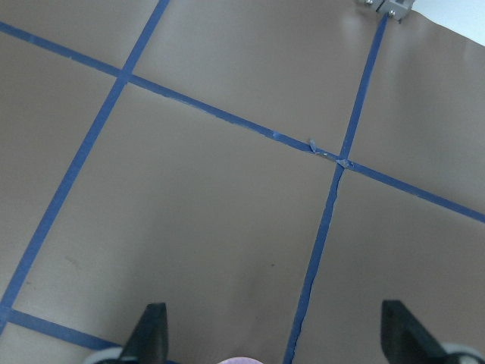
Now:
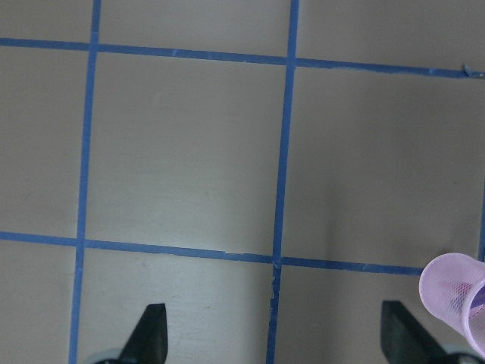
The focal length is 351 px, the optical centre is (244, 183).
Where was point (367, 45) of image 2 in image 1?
[214, 87]
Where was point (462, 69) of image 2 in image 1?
[308, 142]
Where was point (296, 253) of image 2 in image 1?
[37, 307]
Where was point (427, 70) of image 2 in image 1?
[271, 132]
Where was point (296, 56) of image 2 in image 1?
[133, 72]
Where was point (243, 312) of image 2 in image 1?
out of view
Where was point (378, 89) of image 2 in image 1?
[212, 134]
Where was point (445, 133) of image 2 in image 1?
[274, 204]
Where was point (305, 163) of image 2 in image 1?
[96, 190]
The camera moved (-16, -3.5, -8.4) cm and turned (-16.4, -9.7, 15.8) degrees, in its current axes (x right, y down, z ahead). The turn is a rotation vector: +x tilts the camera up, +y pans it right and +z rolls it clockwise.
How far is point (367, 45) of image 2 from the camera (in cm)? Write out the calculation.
Same point in image 1: (214, 87)
Lens distortion: small
Corrected for the turn = (214, 87) rotated by (16.4, 9.7, -15.8) degrees = (230, -26)
Disparity in x = 230 - 367 = -137 px
Pixels from centre = 230 - 244 = -14 px
Depth = (focal length × move right - pixels from centre × move ahead) / disparity = (351 × (-16) - (-14) × (-8.4)) / (-137) = (-5616 - 117.6) / (-137) = -5733.6 / (-137) = 41.9 cm
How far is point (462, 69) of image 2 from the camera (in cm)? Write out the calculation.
Same point in image 1: (308, 142)
Lens distortion: small
Corrected for the turn = (308, 142) rotated by (16.4, 9.7, -15.8) degrees = (350, 2)
Disparity in x = 350 - 462 = -112 px
Pixels from centre = 350 - 244 = 106 px
Depth = (focal length × move right - pixels from centre × move ahead) / disparity = (351 × (-16) - 106 × (-8.4)) / (-112) = (-5616 - (-890.4)) / (-112) = -4725.6 / (-112) = 42.2 cm
